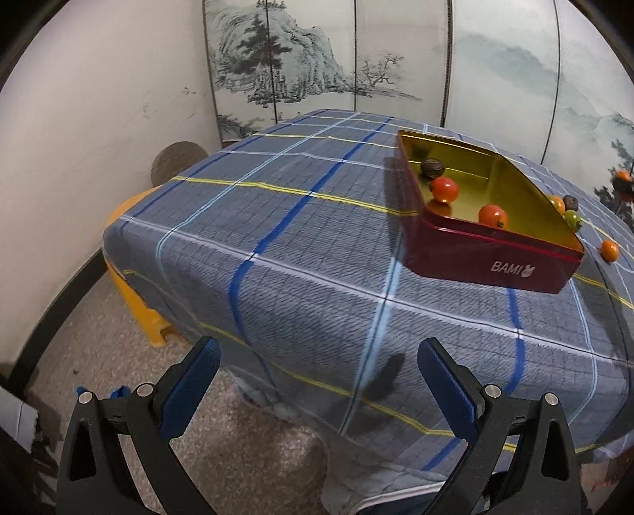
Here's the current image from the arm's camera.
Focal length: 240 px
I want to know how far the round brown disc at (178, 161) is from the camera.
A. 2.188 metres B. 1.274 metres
B
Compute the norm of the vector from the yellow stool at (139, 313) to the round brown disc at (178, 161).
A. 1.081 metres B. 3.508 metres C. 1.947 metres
A
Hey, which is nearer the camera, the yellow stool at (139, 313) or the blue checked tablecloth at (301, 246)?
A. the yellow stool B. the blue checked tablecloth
B
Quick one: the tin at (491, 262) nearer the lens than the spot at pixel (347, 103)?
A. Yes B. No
A
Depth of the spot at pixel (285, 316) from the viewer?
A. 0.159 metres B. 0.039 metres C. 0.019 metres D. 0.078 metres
A
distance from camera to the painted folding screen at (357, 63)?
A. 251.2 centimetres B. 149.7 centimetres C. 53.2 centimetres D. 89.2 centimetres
D
